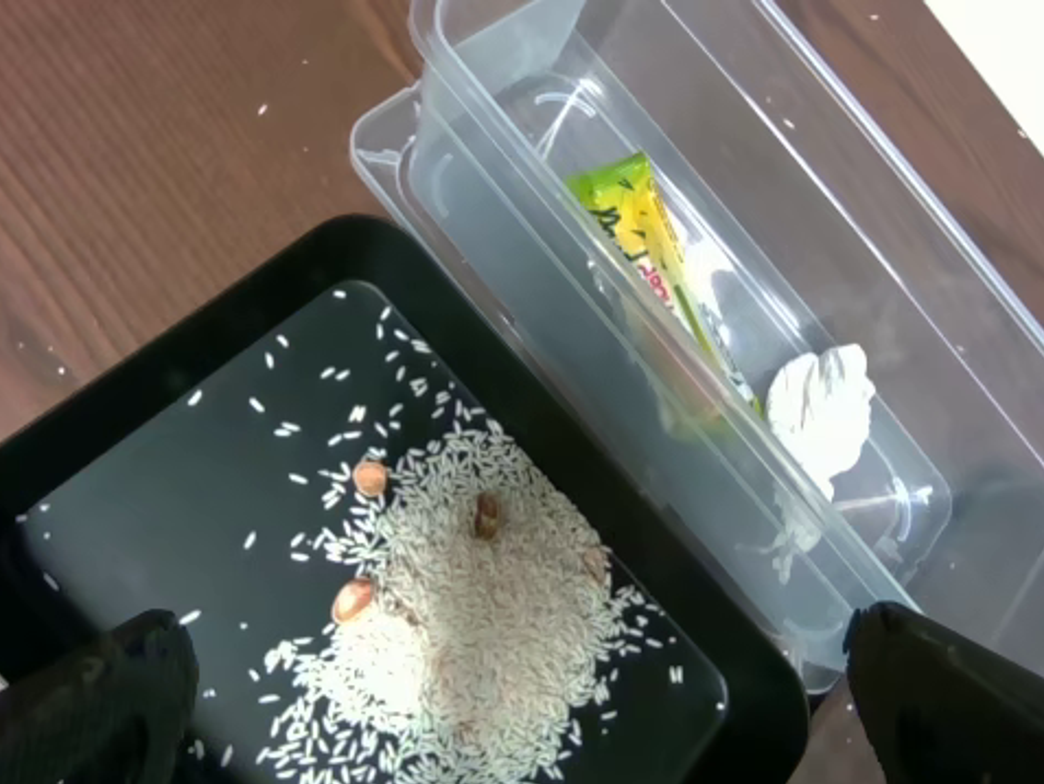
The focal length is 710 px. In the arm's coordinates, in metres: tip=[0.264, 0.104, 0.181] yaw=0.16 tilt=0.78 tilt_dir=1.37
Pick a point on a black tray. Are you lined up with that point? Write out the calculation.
Black tray: at (84, 528)
Going straight down, the gripper lands at: (348, 611)
Offset right in the image ≈ -0.095 m
Offset up in the image ≈ 0.027 m
Image right, in the arm's axes = (cos(yaw), sin(yaw)) = (cos(0.16), sin(0.16)) = (0.987, 0.159)
Image up, in the arm's axes = (-sin(yaw), cos(yaw)) = (-0.159, 0.987)
Move = offset right × image right + offset up × image up = -0.095 × (0.987, 0.159) + 0.027 × (-0.159, 0.987) = (-0.098, 0.012) m
Goal = tip + move = (0.264, 0.104) + (-0.098, 0.012) = (0.166, 0.116) m
Length of the move = √((-0.098)² + 0.012²) = 0.099 m
Lined up (within 0.02 m)? 0.099 ≥ 0.02, so no
